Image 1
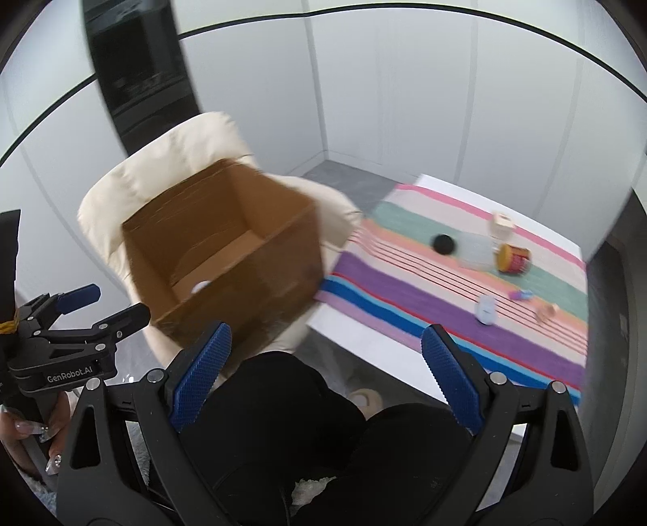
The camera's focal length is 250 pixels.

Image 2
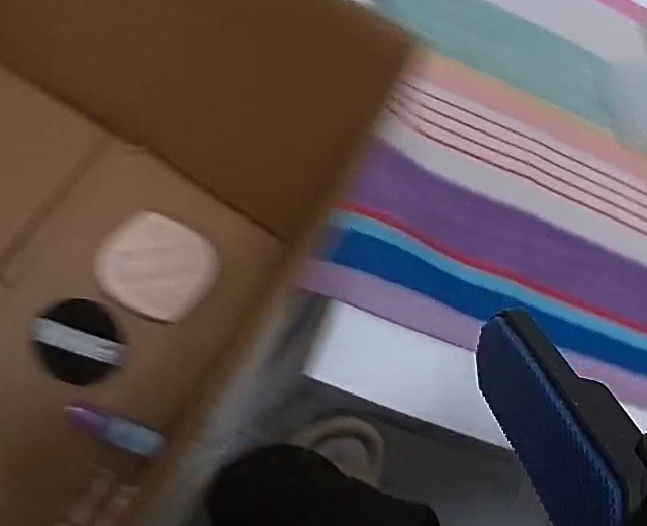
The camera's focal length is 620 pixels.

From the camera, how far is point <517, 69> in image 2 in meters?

0.482

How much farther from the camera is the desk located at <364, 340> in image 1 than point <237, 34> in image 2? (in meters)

0.108

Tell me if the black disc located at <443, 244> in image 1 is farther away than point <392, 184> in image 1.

nope

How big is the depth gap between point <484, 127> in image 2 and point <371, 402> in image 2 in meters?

0.085

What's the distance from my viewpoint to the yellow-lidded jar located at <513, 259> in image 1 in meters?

0.384

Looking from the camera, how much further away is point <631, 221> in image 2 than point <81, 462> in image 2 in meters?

0.122

